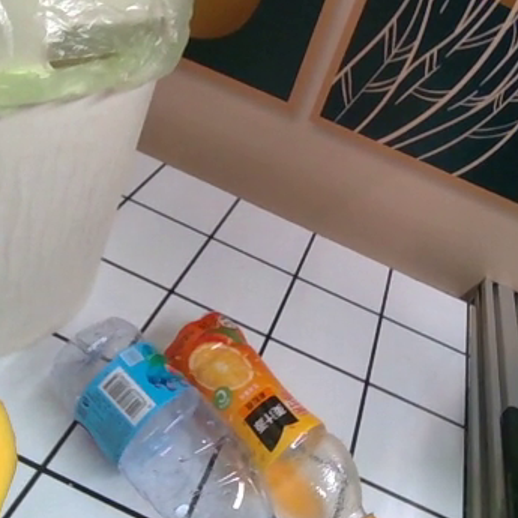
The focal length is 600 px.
Q1. In this photo, which way should my eyes move to go from the blue label at 137,383 to the orange bottle at 307,466, right or left?
A1. Right

Q2. Suppose a toss meant for the blue label at 137,383 hit the orange bottle at 307,466 instead. Did it go wide to the right or left of the target, as seen by the camera?
A2. Right

